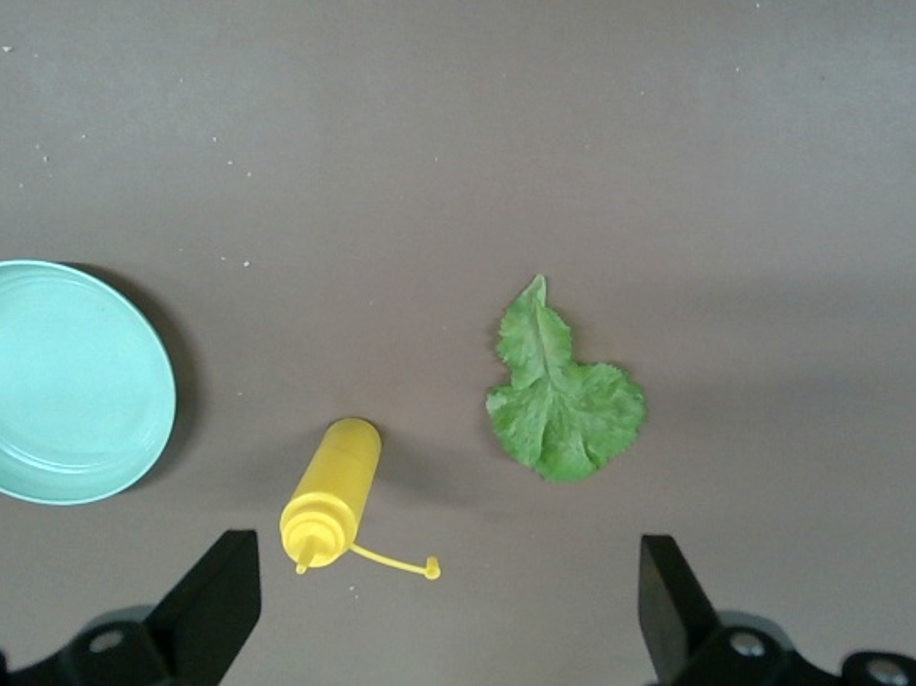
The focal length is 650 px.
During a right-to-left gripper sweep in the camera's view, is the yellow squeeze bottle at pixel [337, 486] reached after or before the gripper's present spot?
After

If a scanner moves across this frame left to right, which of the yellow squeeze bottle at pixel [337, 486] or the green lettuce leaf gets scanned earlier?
The yellow squeeze bottle

